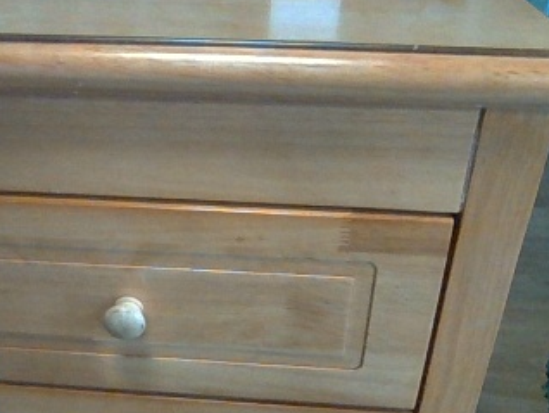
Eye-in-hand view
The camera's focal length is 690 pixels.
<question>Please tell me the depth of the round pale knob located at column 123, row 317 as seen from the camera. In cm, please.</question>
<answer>About 41.1 centimetres from the camera.</answer>
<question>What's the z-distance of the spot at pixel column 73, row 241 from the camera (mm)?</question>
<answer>398 millimetres or so.</answer>
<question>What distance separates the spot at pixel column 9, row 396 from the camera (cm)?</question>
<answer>Depth: 46.5 centimetres.</answer>
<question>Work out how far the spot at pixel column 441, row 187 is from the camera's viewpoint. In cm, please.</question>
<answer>I'd say 37.7 centimetres.</answer>
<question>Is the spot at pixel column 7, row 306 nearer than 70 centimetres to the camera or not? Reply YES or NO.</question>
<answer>YES.</answer>
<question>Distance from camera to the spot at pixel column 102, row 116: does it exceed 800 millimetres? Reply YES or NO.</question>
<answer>NO.</answer>
